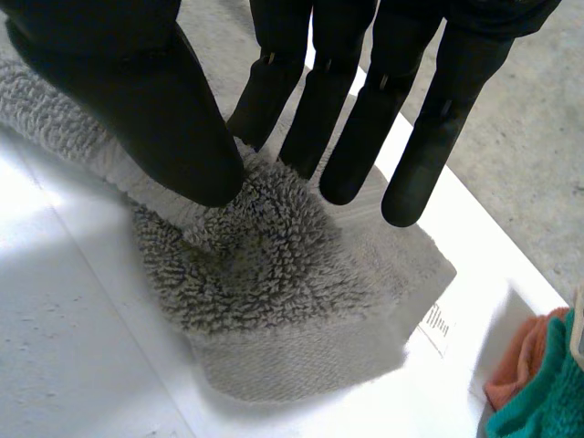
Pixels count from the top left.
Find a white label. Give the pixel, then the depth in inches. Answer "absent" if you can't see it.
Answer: (438, 323), 10 inches
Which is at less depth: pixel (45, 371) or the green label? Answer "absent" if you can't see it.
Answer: absent
